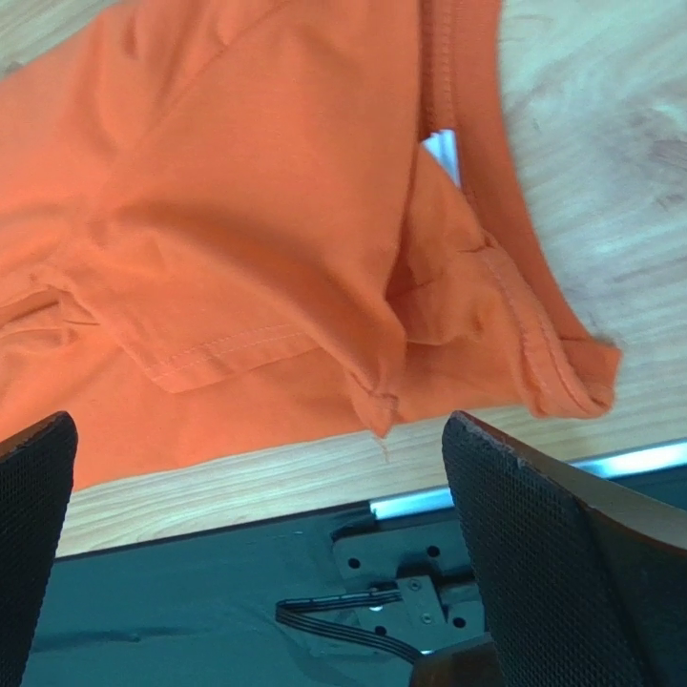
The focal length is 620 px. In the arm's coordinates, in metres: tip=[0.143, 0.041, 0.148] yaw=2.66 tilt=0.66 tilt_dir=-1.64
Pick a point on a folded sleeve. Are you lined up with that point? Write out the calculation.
Folded sleeve: pixel (207, 244)
Going straight down, the gripper lands at: (347, 310)
Gap right in the picture ~ -0.063 m
Gap up in the picture ~ 0.023 m
Picture right, in the arm's axes = (cos(yaw), sin(yaw)) = (cos(2.66), sin(2.66)) = (-0.886, 0.463)
Picture up, in the arm's axes = (-sin(yaw), cos(yaw)) = (-0.463, -0.886)
Move = gap right * picture right + gap up * picture up = -0.063 * (-0.886, 0.463) + 0.023 * (-0.463, -0.886) = (0.045, -0.050) m
New position = tip + move = (0.143, 0.041) + (0.045, -0.050) = (0.188, -0.009) m
Distance to move = sqrt(0.045**2 + (-0.050)**2) = 0.067 m
Lined up (within 0.02 m)? 0.067 >= 0.02, so no
